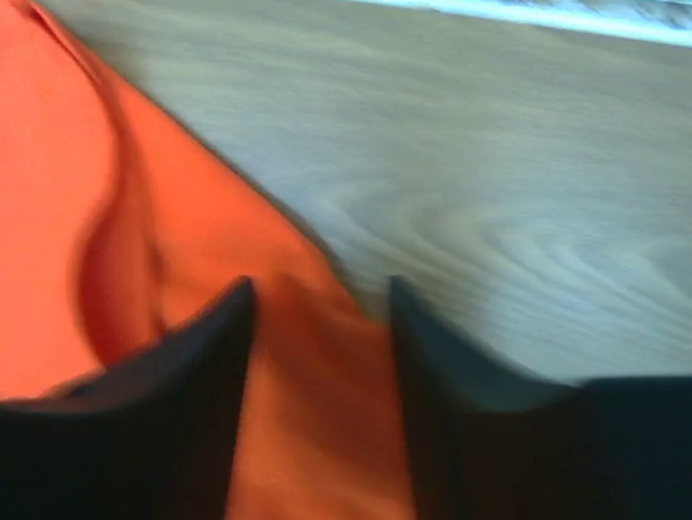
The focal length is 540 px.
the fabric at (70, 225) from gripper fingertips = 91 millimetres
